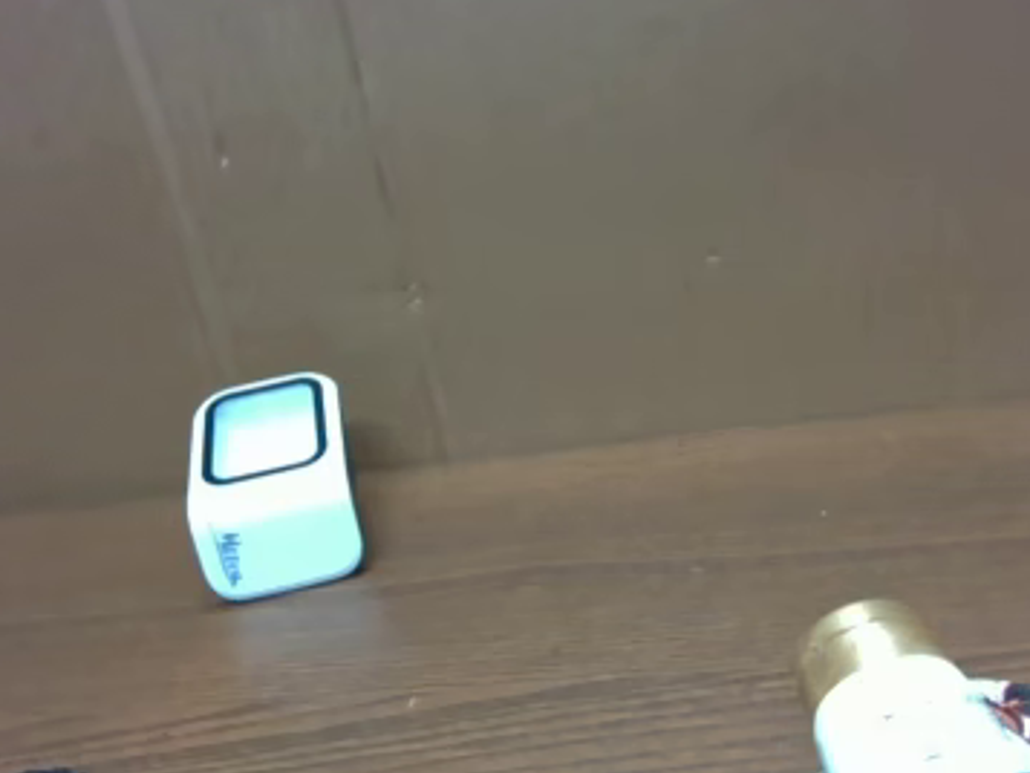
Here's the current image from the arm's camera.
Question: Hooking the scanner and towing it rightward across the picture would take it which way, toward the centre or away from the centre?
Answer: toward the centre

Question: Would a person facing the camera need to reach to their right to get the scanner?
Answer: yes

